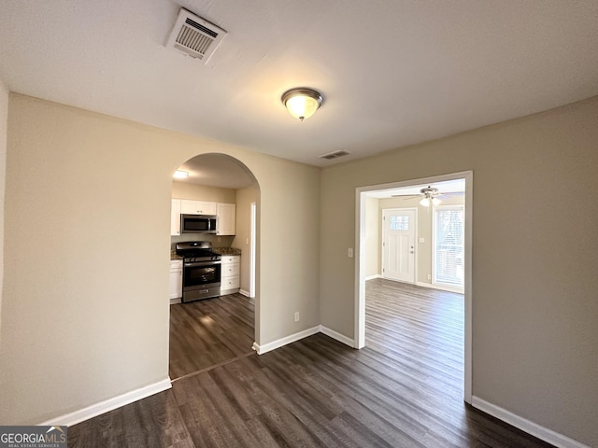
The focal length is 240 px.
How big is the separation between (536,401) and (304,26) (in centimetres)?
299

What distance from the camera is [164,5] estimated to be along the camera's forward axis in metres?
1.01

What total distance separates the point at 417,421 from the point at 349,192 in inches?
96.6

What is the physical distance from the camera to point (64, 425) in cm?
184

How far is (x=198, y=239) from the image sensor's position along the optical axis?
5.64m

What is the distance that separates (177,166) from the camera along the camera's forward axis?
238cm

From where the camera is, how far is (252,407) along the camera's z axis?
2.09 metres

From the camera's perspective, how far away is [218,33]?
44.9 inches

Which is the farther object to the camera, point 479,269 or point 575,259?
point 479,269

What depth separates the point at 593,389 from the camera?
64.5 inches

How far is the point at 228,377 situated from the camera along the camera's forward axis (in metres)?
2.49

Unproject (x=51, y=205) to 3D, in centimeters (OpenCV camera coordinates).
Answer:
(-187, -14, 182)

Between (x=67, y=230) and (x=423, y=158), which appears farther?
(x=423, y=158)

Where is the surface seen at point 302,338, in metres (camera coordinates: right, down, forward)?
(0.05, 1.62, 3.40)

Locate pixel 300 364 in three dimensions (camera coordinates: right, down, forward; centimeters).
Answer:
(2, 161, 276)

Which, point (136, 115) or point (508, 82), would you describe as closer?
point (508, 82)

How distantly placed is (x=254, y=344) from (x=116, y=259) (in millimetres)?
1880

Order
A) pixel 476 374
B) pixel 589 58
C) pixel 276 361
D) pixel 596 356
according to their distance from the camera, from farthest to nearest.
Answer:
pixel 276 361, pixel 476 374, pixel 596 356, pixel 589 58

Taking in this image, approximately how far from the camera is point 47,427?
178 centimetres

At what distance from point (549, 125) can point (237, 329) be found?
408cm

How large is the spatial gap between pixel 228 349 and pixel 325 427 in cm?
160

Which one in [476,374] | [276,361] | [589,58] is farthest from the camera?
[276,361]

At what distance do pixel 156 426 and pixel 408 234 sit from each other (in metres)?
6.62
